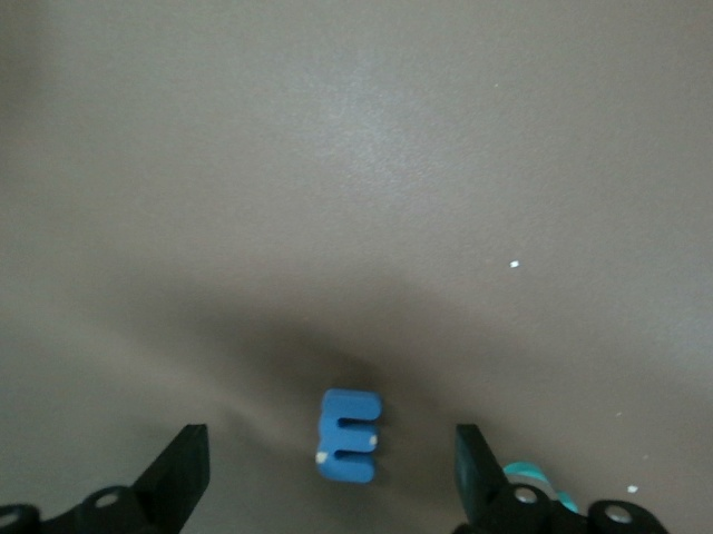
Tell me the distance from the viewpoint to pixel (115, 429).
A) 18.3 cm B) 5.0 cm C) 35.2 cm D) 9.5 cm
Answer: A
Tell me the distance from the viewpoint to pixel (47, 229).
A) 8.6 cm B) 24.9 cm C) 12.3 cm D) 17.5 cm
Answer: D
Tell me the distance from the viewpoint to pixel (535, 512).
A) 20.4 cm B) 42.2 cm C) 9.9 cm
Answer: C
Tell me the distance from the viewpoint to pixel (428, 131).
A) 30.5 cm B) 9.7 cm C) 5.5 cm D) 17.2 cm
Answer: D
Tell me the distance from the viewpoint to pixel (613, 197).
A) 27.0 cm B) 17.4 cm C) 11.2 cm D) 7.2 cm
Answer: B
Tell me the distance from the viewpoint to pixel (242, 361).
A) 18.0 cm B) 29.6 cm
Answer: A
